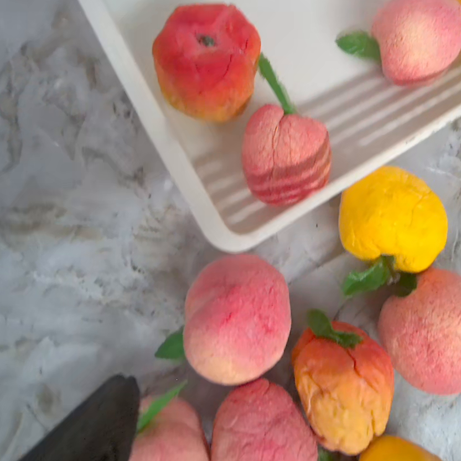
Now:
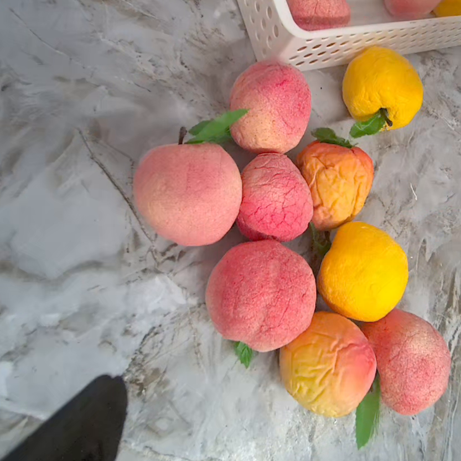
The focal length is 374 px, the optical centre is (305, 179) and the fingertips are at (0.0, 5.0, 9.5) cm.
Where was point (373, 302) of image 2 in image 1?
out of view
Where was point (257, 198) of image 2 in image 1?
out of view
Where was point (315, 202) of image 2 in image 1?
[317, 439]
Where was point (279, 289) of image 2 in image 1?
out of view
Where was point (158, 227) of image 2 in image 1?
out of view
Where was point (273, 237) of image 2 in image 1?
out of view
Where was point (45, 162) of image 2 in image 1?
out of view
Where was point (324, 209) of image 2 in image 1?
[332, 443]
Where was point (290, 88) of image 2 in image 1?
[242, 317]
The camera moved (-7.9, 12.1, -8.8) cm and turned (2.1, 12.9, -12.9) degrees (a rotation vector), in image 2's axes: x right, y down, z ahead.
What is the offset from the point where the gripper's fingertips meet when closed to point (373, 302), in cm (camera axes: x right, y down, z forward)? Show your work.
In image 1: out of view, so can't triangulate
Depth by eye: about 27.1 cm
Right of the camera: about 5.0 cm
Down from the camera: about 8.3 cm
Offset = (right, down, depth) - fingertips = (5.0, 8.3, 27.1) - (0.0, 5.0, 9.5) = (5.0, 3.3, 17.6) cm
Between the fingers? no
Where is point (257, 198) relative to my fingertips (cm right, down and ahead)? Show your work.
In image 1: out of view, so can't triangulate
Depth by eye: about 25.3 cm
Right of the camera = (x - centre x) * depth / focal length = (257 - 305) * 25.3 / 374 = -3.2 cm
Down from the camera = (y - centre y) * depth / focal length = (198 - 179) * 25.3 / 374 = 1.3 cm
Offset = (right, down, depth) - fingertips = (-3.2, 1.3, 25.3) - (0.0, 5.0, 9.5) = (-3.2, -3.7, 15.8) cm
Between the fingers? no
